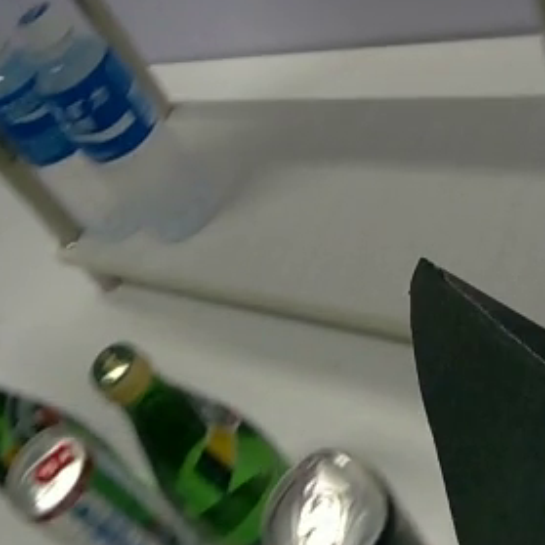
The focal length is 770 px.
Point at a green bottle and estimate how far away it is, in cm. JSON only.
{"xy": [213, 465], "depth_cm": 39.8}
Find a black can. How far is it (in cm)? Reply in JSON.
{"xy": [336, 530], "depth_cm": 30.3}
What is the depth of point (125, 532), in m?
0.430
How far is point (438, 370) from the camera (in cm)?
12.8
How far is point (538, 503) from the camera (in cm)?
8.8
